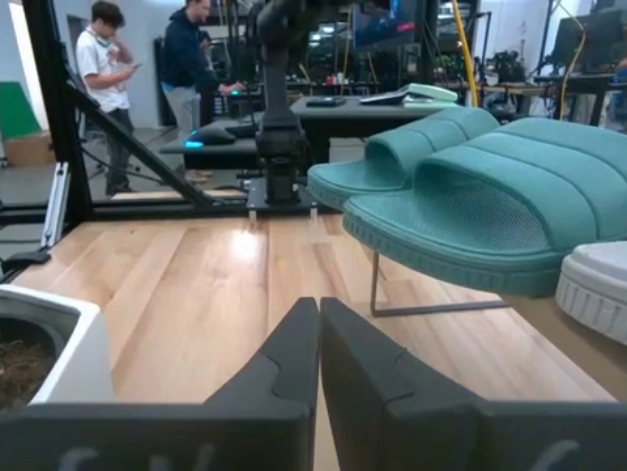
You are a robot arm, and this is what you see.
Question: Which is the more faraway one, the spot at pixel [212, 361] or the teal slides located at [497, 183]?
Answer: spot at pixel [212, 361]

